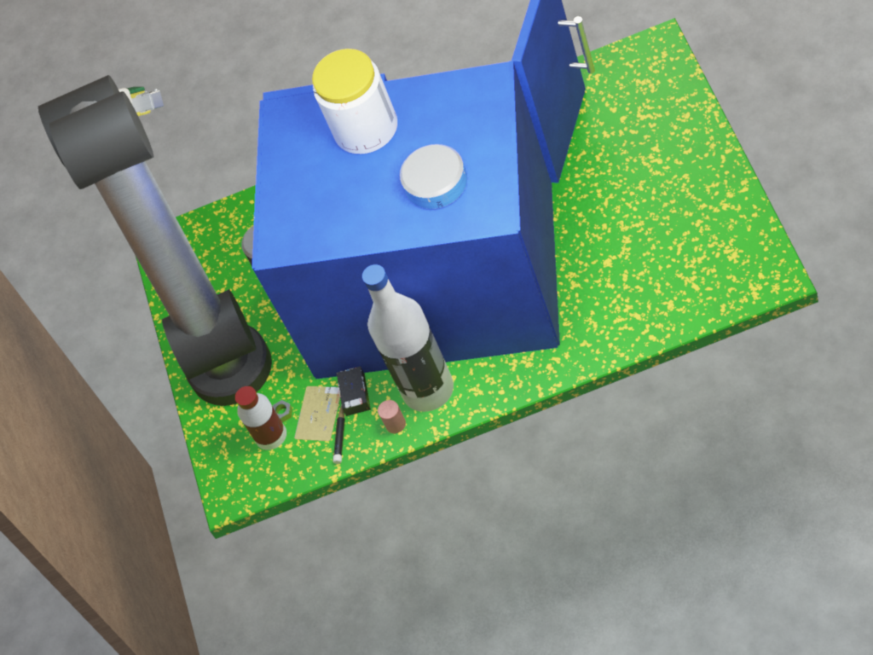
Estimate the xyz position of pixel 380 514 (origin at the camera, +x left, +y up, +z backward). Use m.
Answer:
(0.098, -0.327, -3.463)

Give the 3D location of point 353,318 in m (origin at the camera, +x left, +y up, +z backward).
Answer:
(0.114, 0.012, -2.715)

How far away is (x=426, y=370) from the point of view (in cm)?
270.0

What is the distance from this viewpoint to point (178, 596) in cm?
341.8

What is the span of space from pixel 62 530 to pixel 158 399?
2.923ft

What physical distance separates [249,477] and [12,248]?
136.6cm

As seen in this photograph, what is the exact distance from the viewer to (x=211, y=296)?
274.9 centimetres

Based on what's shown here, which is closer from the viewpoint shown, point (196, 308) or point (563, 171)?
point (196, 308)

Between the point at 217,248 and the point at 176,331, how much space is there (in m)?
0.28

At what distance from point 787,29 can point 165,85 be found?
1273mm

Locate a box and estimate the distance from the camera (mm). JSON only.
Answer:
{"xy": [353, 391], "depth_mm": 2799}

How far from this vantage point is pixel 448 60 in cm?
396.2

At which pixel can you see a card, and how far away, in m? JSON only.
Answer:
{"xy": [318, 414], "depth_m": 2.821}

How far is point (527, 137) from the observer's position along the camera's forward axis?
2733 millimetres

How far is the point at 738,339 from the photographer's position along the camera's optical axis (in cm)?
347.9

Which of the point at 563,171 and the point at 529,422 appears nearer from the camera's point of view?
the point at 563,171

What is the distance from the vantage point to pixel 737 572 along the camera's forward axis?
325.3 centimetres

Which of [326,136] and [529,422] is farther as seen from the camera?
[529,422]

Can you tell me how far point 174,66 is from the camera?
4126 millimetres
